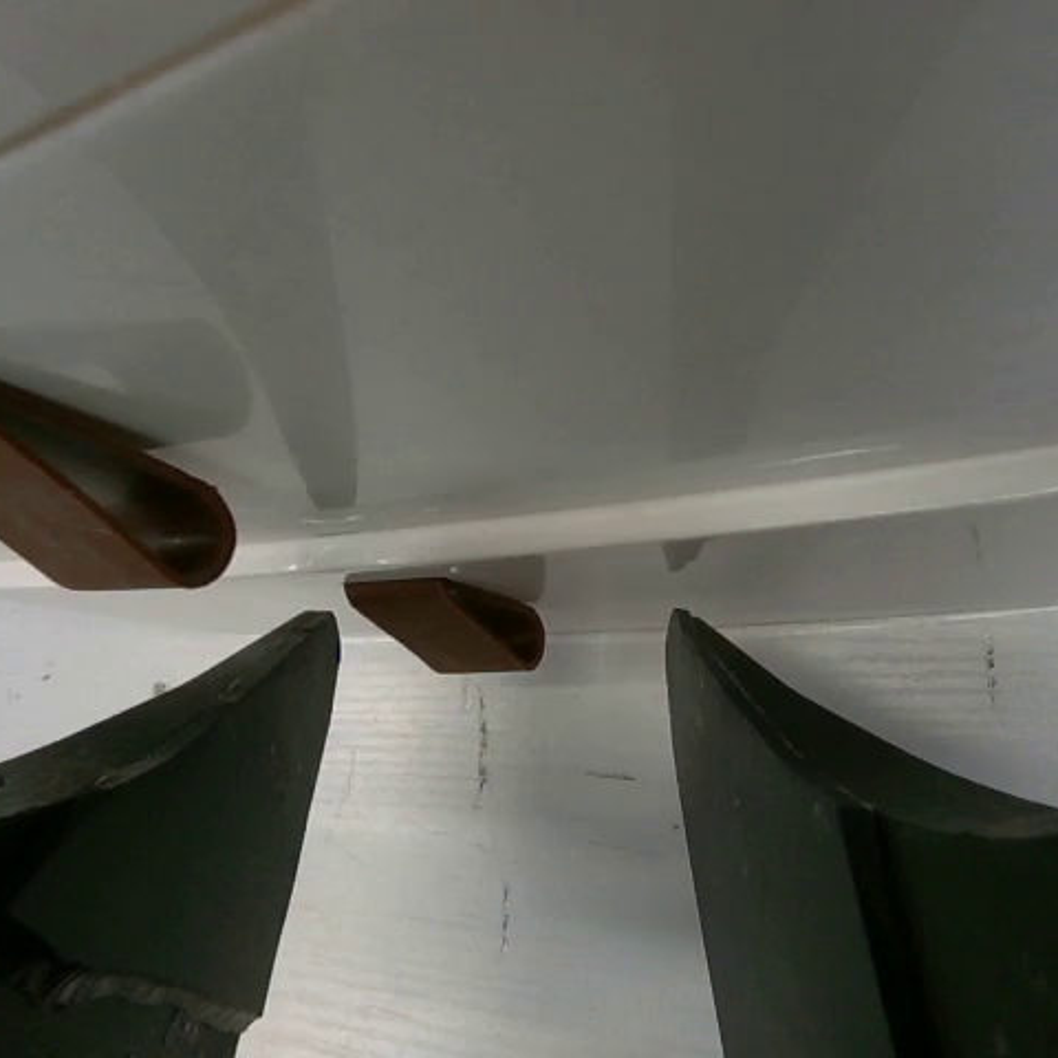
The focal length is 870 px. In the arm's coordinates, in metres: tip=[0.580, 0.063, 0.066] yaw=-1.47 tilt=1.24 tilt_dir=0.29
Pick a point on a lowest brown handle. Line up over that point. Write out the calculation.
Lowest brown handle: pixel (448, 624)
Spot straight below the gripper: (499, 638)
Error right in the image ≈ -0.005 m
Error up in the image ≈ 0.001 m
Image right, in the arm's axes = (cos(yaw), sin(yaw)) = (cos(-1.47), sin(-1.47)) = (0.101, -0.995)
Image up, in the arm's axes = (-sin(yaw), cos(yaw)) = (0.995, 0.101)
Move = error right × image right + error up × image up = -0.005 × (0.101, -0.995) + 0.001 × (0.995, 0.101) = (0.000, 0.005) m
New position = tip + move = (0.580, 0.063) + (0.000, 0.005) = (0.580, 0.068) m
Length of the move = √(0.000² + 0.005²) = 0.005 m
Lined up already (within 0.02 m)? 0.005 < 0.02, so yes
